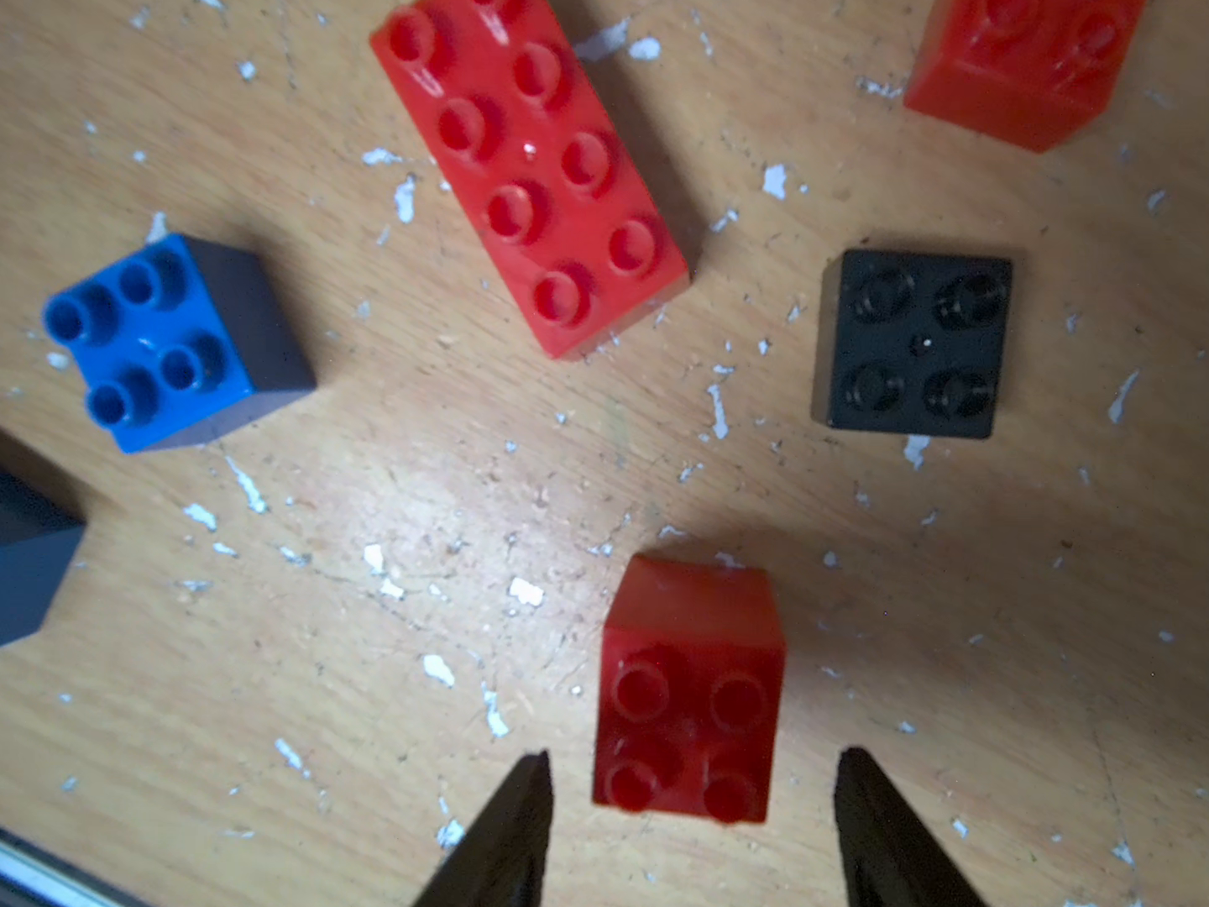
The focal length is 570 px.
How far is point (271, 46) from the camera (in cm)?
11.9
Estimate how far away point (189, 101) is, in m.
0.121
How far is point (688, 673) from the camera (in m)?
0.095
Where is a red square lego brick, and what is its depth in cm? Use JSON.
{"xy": [693, 642], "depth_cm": 9.4}
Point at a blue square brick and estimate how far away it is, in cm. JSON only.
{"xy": [173, 331], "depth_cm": 10.9}
